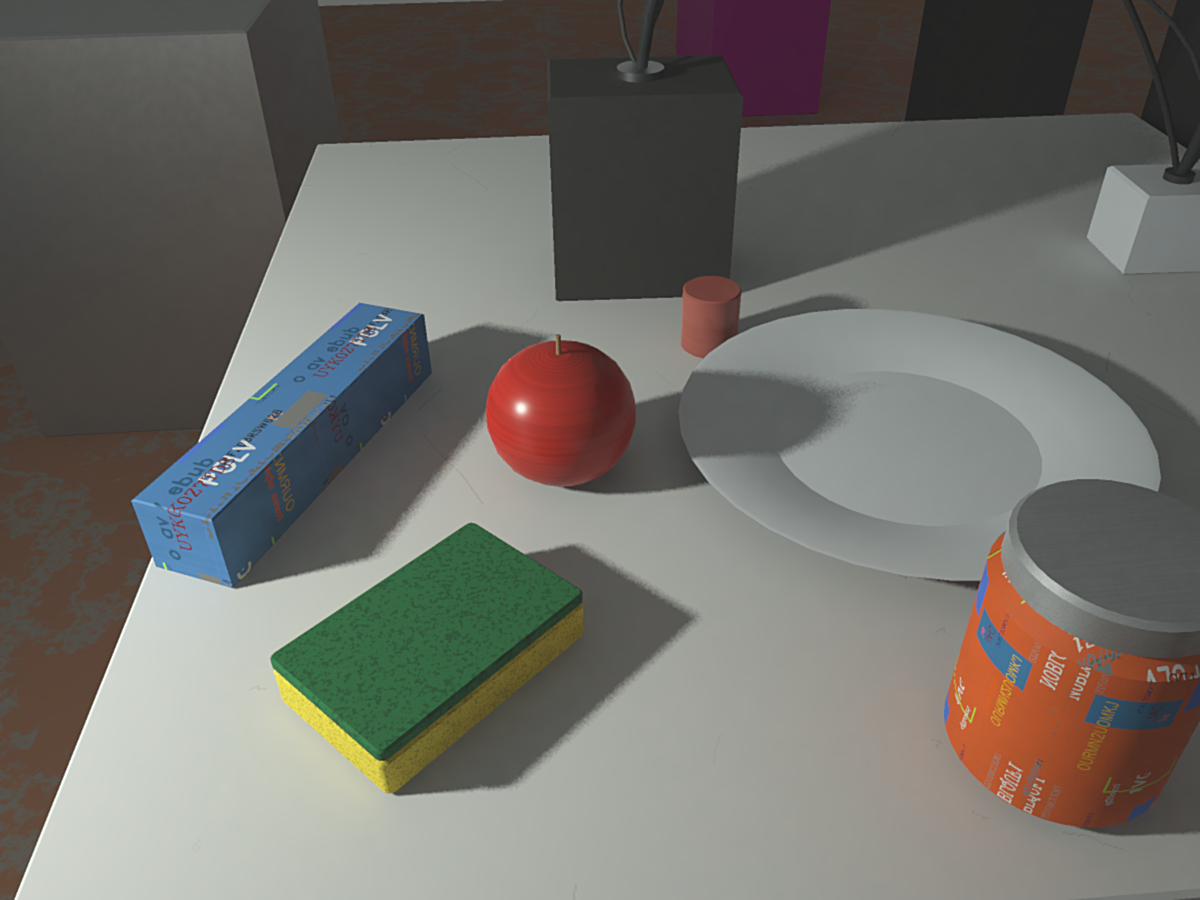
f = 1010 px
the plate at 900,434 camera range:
0.54 m.
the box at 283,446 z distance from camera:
0.47 m.
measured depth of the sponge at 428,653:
0.39 m.
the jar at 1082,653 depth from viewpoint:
0.31 m.
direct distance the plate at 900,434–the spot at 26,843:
1.16 m.
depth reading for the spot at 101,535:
1.63 m.
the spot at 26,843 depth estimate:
1.19 m.
